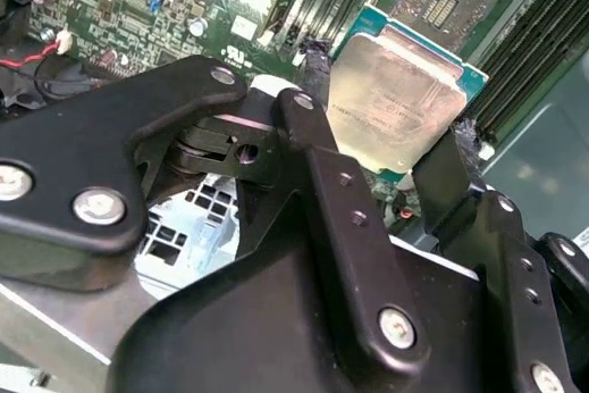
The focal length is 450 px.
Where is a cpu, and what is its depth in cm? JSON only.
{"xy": [400, 99], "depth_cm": 14.2}
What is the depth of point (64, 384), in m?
0.060
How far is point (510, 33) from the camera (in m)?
0.264
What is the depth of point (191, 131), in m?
0.096
